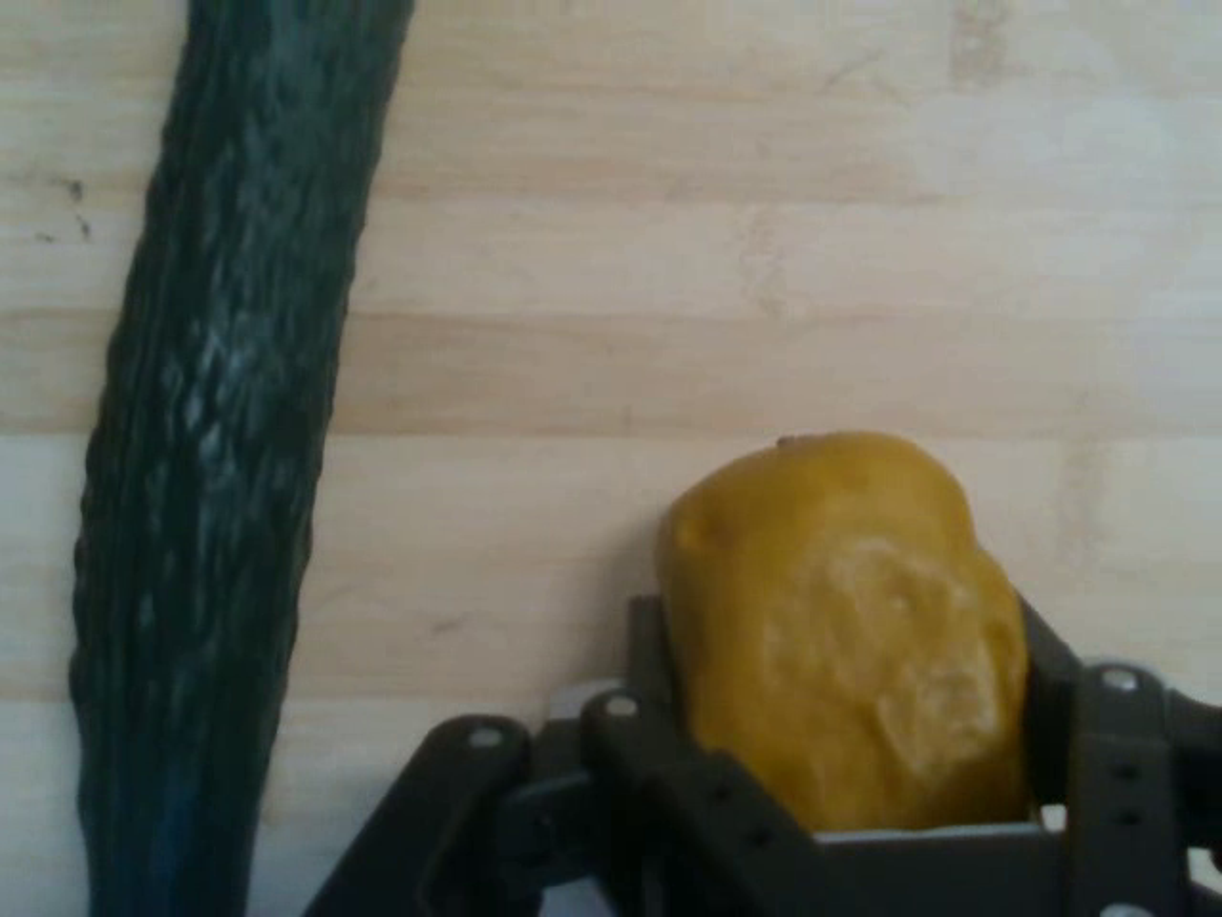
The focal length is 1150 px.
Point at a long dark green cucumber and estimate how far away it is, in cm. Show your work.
Position in the image: (205, 447)
Endpoints: (96, 429), (319, 470)
Apparent span = √((319 - 96)² + (470 - 429)²) = 227 px
True span ≈ 3.3 cm
Depth = focal length × true span / apparent span = 1150 × 3.3 / 227 = 16.7 cm
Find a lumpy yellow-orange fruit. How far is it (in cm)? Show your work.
Position in the image: (846, 621)
Endpoints: (672, 653), (1020, 616)
Apparent span = √((1020 - 672)² + (653 - 616)²) = 350 px
True span ≈ 4.5 cm
Depth = focal length × true span / apparent span = 1150 × 4.5 / 350 = 14.8 cm
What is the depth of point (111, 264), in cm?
19.6
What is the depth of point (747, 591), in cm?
14.8
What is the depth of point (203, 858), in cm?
17.1
